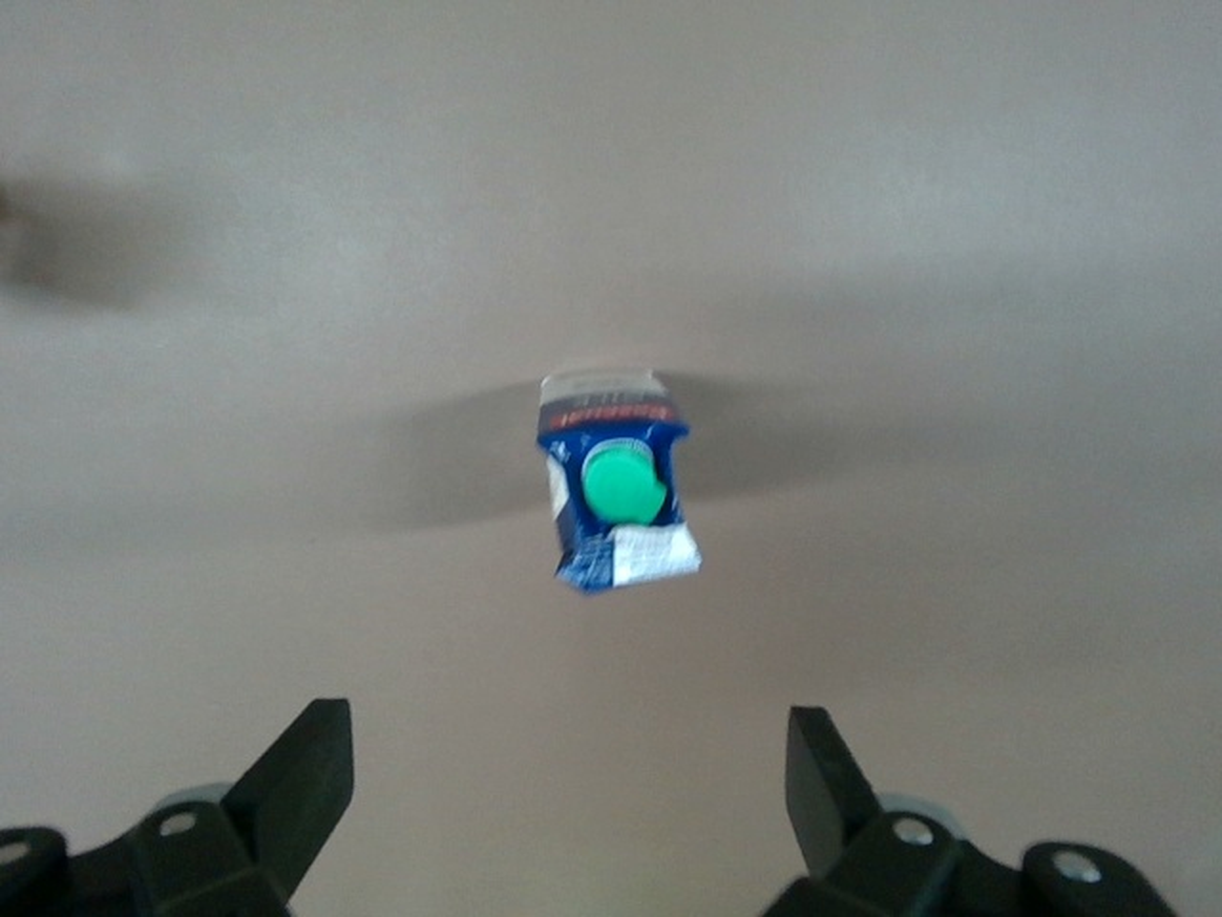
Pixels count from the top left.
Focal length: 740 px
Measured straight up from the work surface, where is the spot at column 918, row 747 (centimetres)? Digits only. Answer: 0.0
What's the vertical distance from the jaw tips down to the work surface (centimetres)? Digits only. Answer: 35.9
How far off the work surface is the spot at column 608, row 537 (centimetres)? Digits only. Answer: 19.3
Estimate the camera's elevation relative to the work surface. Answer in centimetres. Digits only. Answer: 50.3
